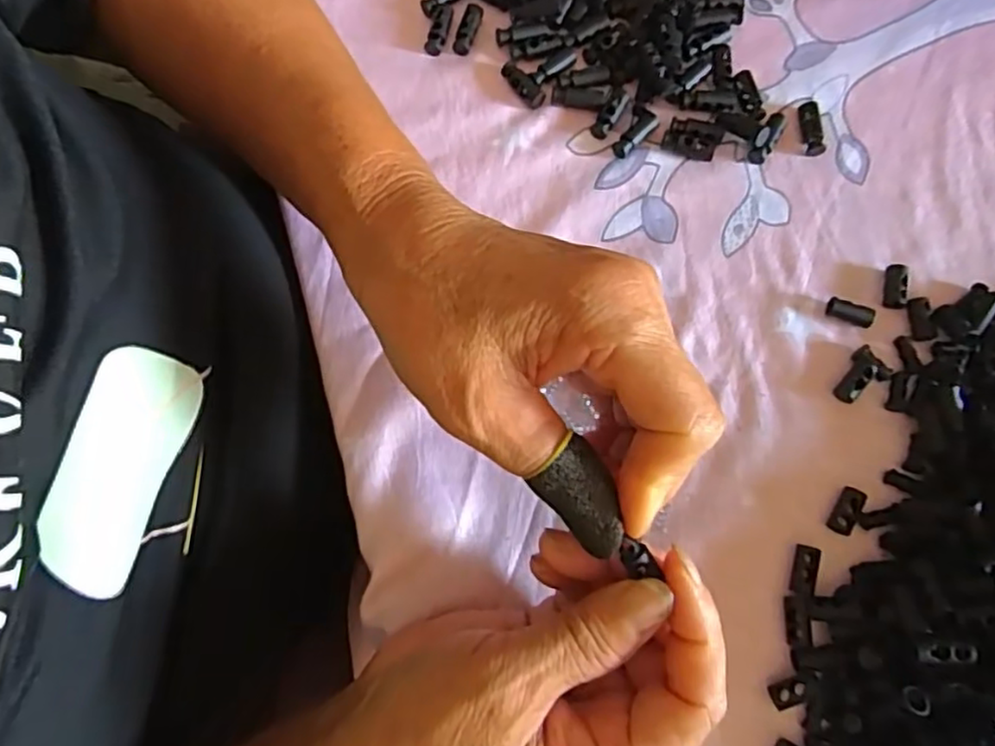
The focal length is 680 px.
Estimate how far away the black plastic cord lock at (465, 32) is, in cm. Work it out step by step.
Opposite edges: (478, 5), (457, 55)
Real size ≈ 2.6 cm
Apparent size = √((478 - 457)² + (55 - 5)²) = 54 px
Distance = focal length · real size / apparent size = 680 · 2.6 / 54 = 32.7 cm
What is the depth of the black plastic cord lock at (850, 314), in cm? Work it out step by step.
Opposite edges: (826, 305), (874, 320)
Real size ≈ 2.2 cm
Apparent size = √((874 - 826)² + (320 - 305)²) = 50 px
Distance = focal length · real size / apparent size = 680 · 2.2 / 50 = 29.9 cm
